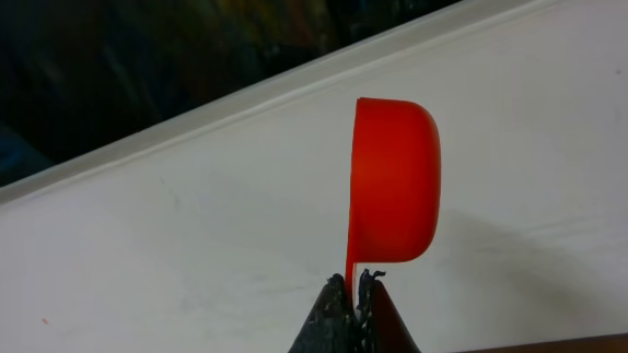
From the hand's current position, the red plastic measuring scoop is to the right.
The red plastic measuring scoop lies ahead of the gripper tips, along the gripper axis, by 0.016 meters.
